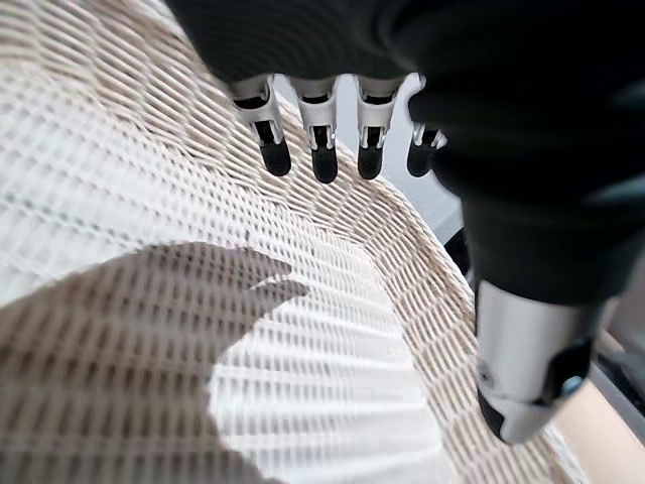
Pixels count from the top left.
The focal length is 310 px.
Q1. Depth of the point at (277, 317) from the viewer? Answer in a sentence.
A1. Along the camera's viewing axis, the point at (277, 317) is 0.183 meters out.

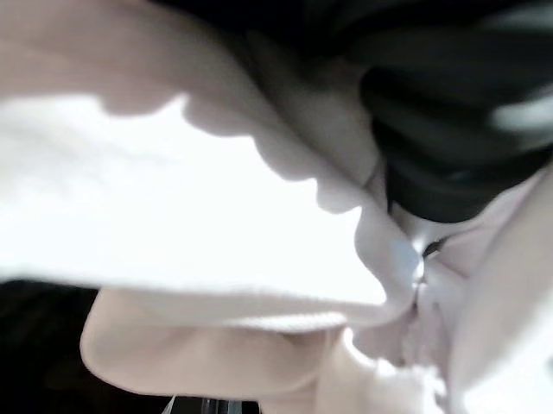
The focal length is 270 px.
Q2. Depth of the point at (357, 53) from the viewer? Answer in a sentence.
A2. Along the camera's viewing axis, the point at (357, 53) is 0.055 meters out.

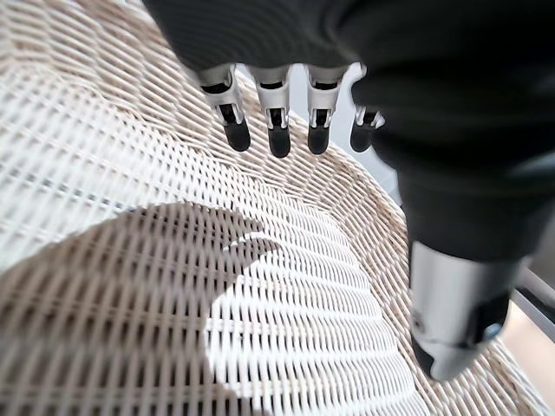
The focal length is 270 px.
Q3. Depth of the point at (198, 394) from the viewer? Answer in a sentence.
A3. Along the camera's viewing axis, the point at (198, 394) is 0.107 meters out.

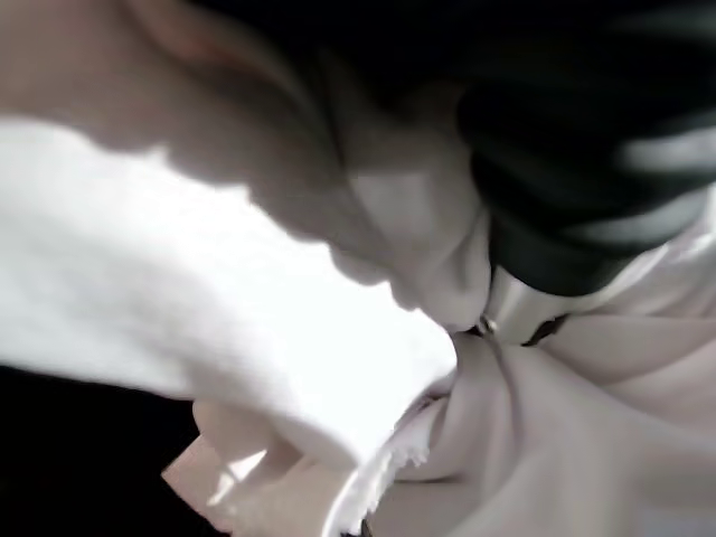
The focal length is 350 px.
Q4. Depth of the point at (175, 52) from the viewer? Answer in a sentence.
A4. Along the camera's viewing axis, the point at (175, 52) is 0.064 meters out.

